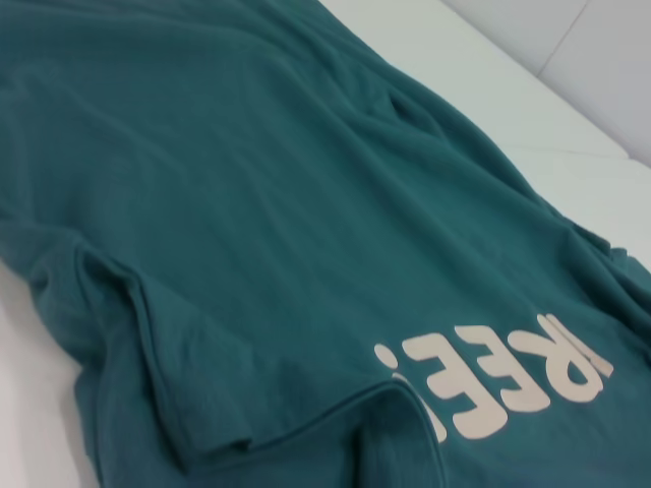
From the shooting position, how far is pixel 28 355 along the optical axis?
204 millimetres

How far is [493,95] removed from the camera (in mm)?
718

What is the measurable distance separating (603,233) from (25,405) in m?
0.475

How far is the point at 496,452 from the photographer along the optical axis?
0.261 metres

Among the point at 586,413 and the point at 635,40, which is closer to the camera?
the point at 586,413

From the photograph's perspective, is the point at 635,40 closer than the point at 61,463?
No

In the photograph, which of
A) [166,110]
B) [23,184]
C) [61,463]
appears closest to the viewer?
[61,463]

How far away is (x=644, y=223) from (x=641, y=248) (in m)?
0.072

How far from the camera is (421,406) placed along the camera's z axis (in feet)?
0.777

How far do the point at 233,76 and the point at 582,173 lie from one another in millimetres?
388

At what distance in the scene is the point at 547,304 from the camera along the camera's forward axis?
37.8cm

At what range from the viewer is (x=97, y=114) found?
320 mm

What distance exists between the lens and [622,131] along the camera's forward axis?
0.813 metres

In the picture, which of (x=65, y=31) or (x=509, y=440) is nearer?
(x=509, y=440)

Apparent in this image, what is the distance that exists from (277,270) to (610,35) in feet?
2.371

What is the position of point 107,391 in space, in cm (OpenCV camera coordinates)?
(-6.4, 4.4, 18.9)

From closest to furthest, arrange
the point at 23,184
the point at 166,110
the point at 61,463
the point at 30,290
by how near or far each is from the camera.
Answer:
1. the point at 61,463
2. the point at 30,290
3. the point at 23,184
4. the point at 166,110

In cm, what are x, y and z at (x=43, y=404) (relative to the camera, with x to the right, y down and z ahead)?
(-8.5, 4.8, 19.4)

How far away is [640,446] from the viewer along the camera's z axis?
12.20 inches

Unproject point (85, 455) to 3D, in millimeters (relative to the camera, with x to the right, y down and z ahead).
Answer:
(-70, 63, 188)

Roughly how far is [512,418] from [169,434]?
16.5cm

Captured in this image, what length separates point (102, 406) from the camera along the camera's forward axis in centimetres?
18.9

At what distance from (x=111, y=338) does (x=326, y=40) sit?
422 millimetres
